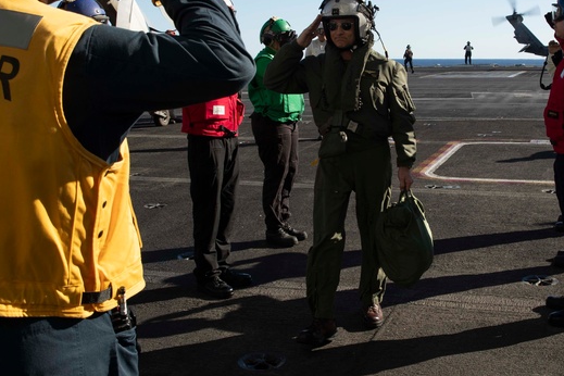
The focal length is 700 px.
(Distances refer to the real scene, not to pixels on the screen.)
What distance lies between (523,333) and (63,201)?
3594 mm

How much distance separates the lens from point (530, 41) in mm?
45127

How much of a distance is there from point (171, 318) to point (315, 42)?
2.33m

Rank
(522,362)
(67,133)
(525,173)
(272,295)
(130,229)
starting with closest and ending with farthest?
(67,133) → (130,229) → (522,362) → (272,295) → (525,173)

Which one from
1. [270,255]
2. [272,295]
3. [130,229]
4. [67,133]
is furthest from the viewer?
[270,255]

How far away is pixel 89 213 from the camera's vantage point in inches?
69.8

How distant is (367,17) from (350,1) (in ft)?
0.62

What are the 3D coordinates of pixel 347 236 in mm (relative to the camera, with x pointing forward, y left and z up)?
(7151, -674, -490)

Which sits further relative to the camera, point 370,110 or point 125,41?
point 370,110

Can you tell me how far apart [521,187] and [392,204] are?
15.7 ft

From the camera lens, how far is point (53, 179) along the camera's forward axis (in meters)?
1.70

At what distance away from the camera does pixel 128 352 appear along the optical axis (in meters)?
2.01

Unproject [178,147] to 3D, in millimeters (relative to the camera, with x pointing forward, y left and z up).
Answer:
(13873, 1987, 813)

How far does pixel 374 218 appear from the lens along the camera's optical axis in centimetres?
464

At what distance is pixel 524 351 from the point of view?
4.24m

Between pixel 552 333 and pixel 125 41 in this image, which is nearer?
pixel 125 41

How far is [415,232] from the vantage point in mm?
4411

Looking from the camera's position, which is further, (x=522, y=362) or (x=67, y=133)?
(x=522, y=362)

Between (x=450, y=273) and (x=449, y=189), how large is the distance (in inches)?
130

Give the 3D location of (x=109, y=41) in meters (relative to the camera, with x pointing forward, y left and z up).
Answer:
(1.71, 0.41, 0.35)

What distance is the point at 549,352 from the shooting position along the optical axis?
4196 millimetres

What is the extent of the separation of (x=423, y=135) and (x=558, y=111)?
9069 millimetres

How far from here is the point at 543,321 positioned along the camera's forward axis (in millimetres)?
4653
